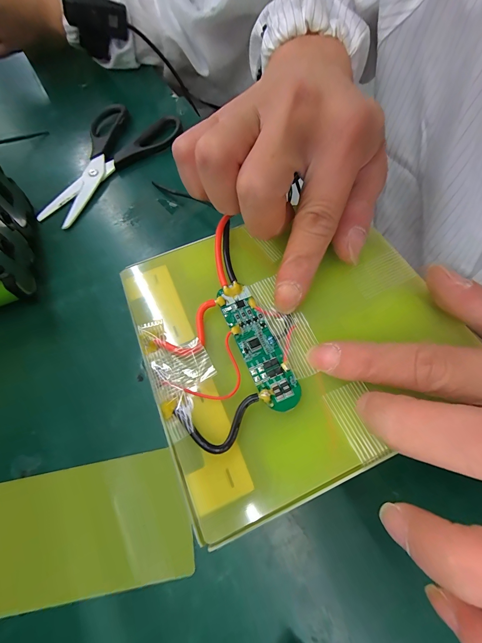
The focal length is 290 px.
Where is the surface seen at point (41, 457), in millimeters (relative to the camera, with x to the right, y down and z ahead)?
(-131, 89, 188)

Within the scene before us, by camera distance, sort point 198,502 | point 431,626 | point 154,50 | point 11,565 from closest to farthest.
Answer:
1. point 198,502
2. point 431,626
3. point 11,565
4. point 154,50

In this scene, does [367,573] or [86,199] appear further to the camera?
[86,199]

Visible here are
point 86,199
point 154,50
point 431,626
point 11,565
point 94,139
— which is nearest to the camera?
point 431,626

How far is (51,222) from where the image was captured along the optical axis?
28.6 cm

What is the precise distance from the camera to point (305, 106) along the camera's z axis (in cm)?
12.1

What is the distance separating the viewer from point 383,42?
0.630 feet

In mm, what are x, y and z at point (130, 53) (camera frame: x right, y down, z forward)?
(-151, -365, 388)

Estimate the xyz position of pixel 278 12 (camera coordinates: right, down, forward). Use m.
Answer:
(0.025, -0.202, 0.186)

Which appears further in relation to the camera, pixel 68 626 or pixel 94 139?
pixel 94 139

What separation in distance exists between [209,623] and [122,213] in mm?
315

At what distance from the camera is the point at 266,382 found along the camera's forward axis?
0.126 meters

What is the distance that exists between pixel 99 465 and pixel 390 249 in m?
0.218

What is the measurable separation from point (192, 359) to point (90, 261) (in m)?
0.186

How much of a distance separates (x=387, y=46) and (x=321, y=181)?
15.2 cm

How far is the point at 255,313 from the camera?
0.141m

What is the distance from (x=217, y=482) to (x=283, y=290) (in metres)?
0.087

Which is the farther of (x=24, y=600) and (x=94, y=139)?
(x=94, y=139)

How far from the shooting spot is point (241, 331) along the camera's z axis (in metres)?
0.137

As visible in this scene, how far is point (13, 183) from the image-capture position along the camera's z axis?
0.274 meters

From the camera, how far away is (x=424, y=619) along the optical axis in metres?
0.142

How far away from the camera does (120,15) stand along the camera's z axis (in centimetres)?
35.9

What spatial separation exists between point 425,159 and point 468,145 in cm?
3.4
